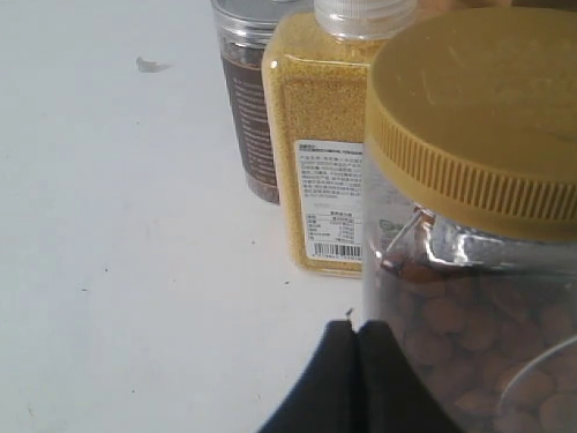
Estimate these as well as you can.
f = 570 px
(1) Quick sanity check: is the jar at x=538, y=140 closer than 3 centimetres to the end effector tips?
Options: No | Yes
Solution: No
(2) Side offset from my fingertips to the bottle at x=320, y=53?
Solution: Left: 1.3 centimetres
(3) Report the distance the bottle at x=320, y=53 lies ahead of the fingertips along the gripper's heading.
Options: 47.8 centimetres | 12.8 centimetres | 6.6 centimetres | 24.7 centimetres
Solution: 12.8 centimetres
